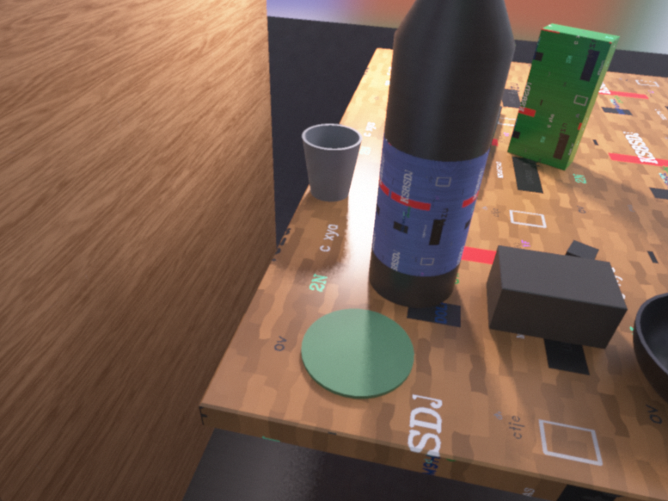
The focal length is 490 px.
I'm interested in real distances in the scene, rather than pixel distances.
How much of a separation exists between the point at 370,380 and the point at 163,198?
0.566 m

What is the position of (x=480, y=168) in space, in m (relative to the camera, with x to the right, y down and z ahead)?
(0.117, -0.066, 0.393)

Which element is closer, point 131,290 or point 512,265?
point 512,265

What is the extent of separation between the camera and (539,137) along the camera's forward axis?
2.307ft

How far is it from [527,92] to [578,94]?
0.066 m

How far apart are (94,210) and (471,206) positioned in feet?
1.611

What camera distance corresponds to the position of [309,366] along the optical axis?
1.324ft

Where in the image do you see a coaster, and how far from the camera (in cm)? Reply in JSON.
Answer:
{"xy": [357, 354], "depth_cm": 41.6}

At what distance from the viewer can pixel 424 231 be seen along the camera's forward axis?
0.415 metres

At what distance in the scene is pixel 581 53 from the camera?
24.48 inches

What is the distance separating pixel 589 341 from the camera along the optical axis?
43.4cm

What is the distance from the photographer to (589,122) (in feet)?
2.789

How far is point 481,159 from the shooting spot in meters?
0.387

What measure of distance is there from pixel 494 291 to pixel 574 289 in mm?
66

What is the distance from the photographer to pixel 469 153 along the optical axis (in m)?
0.374

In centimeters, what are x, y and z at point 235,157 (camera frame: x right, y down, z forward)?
(-22.5, -21.0, 111.6)

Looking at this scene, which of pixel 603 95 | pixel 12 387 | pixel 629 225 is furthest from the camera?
pixel 603 95

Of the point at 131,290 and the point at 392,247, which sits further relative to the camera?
the point at 131,290

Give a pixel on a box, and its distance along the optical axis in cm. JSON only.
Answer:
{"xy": [560, 94], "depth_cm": 65.9}

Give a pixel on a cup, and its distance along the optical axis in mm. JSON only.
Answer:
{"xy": [331, 163], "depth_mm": 571}
